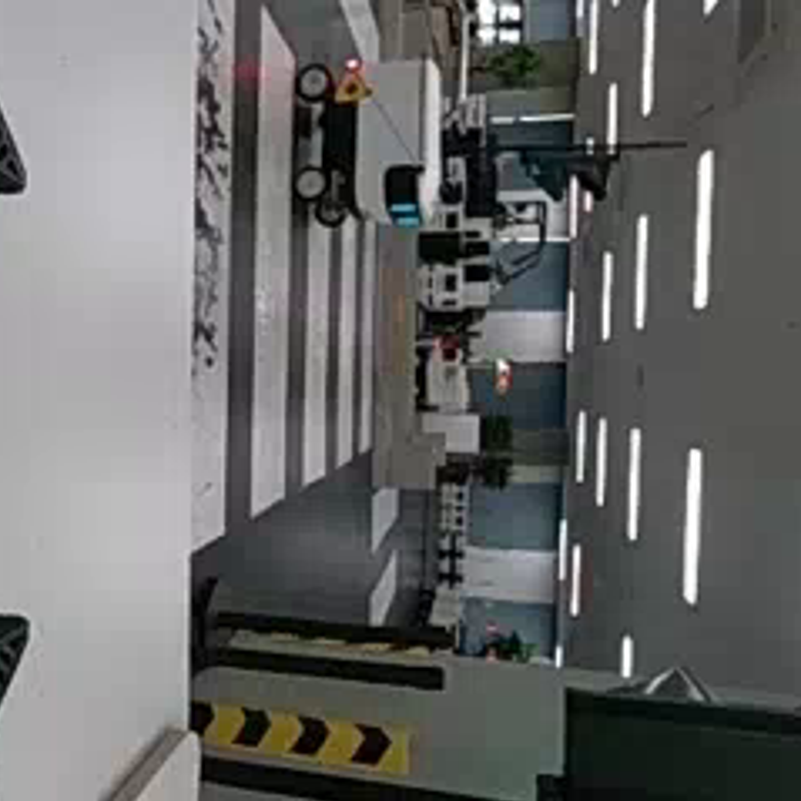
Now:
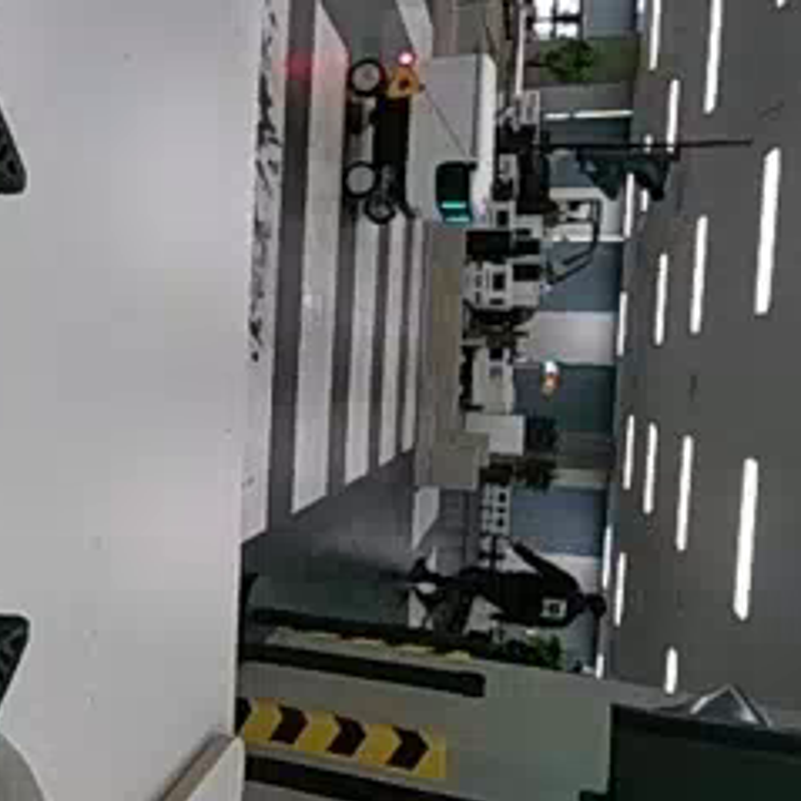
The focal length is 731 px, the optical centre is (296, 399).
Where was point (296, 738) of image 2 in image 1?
[260, 740]
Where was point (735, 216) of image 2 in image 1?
[673, 215]
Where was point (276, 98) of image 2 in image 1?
[223, 103]
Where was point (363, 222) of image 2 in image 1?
[314, 226]
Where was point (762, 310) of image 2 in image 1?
[702, 305]
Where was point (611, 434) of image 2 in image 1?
[564, 429]
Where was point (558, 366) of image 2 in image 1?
[510, 365]
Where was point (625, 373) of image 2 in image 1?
[574, 370]
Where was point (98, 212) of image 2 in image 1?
[32, 214]
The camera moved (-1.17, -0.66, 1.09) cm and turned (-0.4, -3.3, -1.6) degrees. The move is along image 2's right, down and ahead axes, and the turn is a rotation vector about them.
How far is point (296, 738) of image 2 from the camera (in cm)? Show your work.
In image 1: (260, 740)
Lens distortion: small
With the camera's turn undone = (260, 740) rotated by (0.4, 3.3, 1.6) degrees = (293, 733)
Parallax in y = 733 - 738 = -5 px, too small to triangulate
Depth by eye ≈ 227.2 cm
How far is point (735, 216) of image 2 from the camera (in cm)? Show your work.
In image 1: (673, 215)
Lens distortion: small
With the camera's turn undone = (673, 215) rotated by (0.4, 3.3, 1.6) degrees = (734, 215)
Parallax in x = 734 - 735 = -1 px, too small to triangulate
Depth by eye ≈ 655.7 cm
